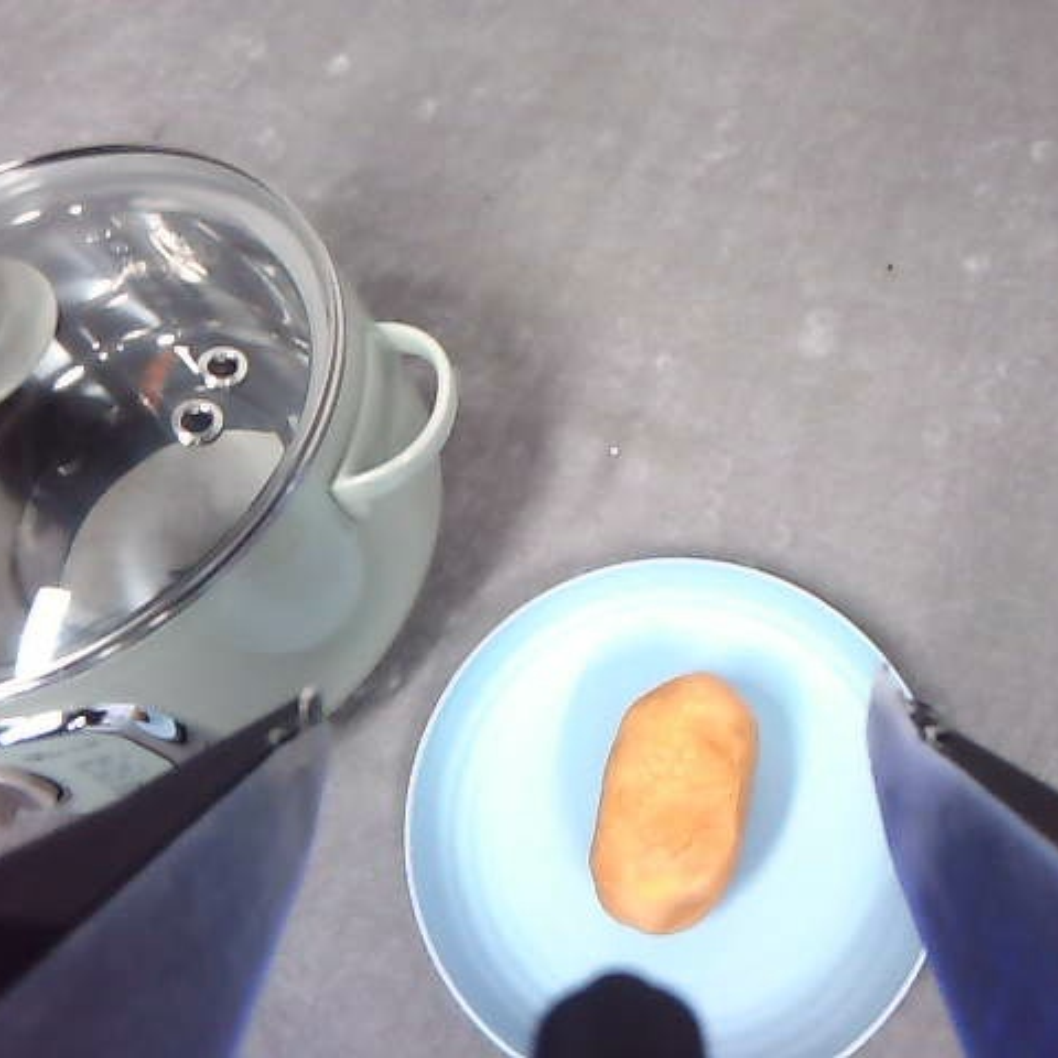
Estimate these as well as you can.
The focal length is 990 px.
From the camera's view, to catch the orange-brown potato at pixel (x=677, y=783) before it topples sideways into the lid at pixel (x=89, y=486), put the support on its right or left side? left
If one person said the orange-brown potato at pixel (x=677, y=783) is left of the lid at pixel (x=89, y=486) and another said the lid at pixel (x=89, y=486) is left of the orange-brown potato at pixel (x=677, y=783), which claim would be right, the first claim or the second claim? the second claim
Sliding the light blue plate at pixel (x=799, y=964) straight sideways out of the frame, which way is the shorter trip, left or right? right
